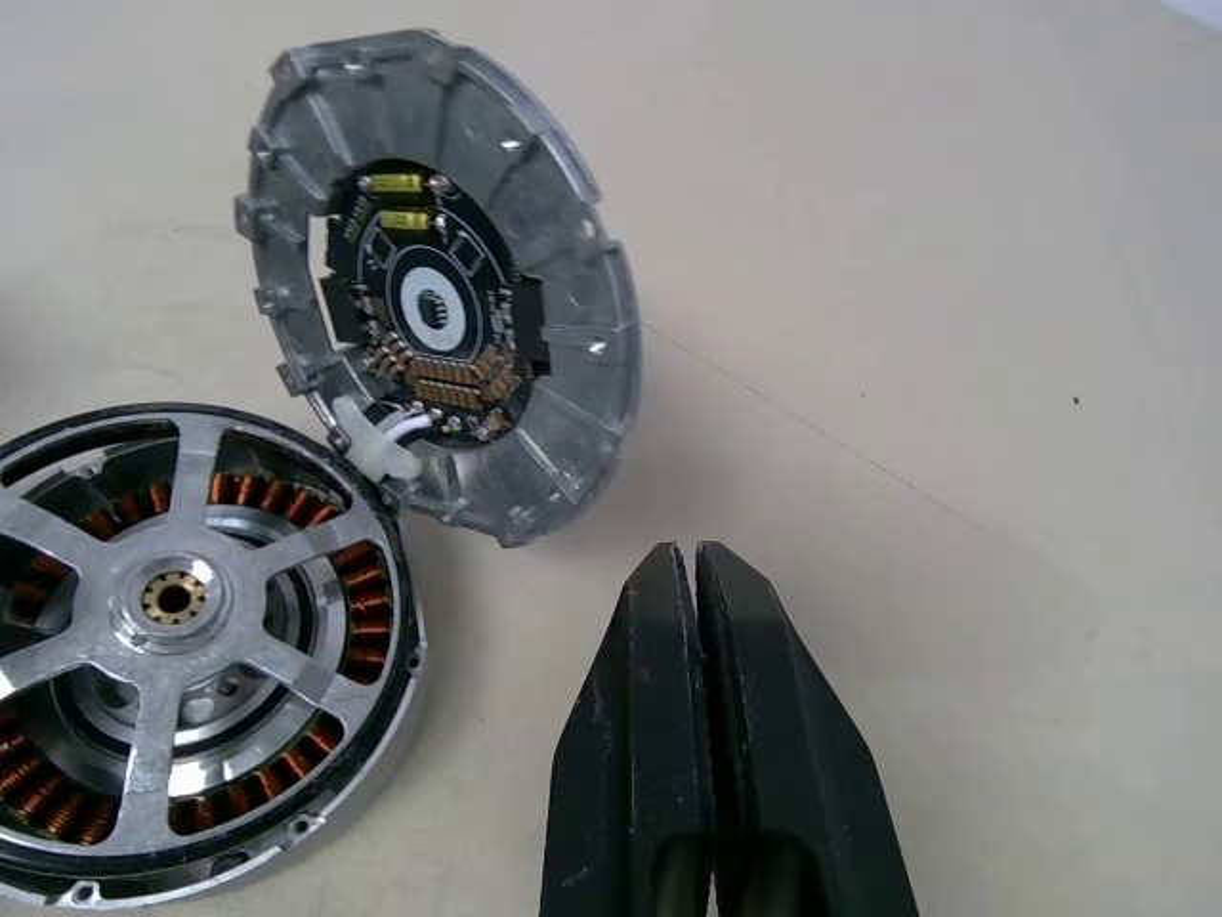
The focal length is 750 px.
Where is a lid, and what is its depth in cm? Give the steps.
Pixel: (447, 297)
Endpoints: (363, 39), (526, 541)
Apparent size = √((526 − 363)² + (541 − 39)²) = 528 px
Real size ≈ 8.0 cm
Depth = focal length × real size ÷ apparent size = 750 × 8.0 ÷ 528 = 11.4 cm
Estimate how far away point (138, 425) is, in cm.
15.0
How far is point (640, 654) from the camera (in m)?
0.075
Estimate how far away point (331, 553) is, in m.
0.149
